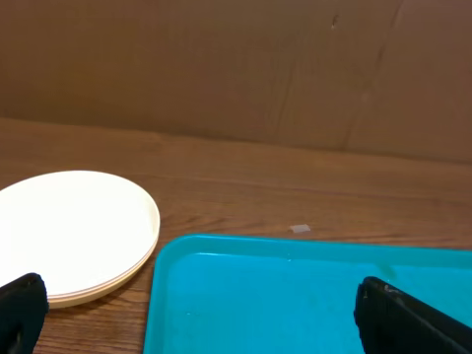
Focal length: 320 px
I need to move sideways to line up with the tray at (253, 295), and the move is 5 centimetres to the right.
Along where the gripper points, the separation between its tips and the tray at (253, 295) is 15 centimetres.
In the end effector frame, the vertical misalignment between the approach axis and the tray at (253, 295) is 16 centimetres down.
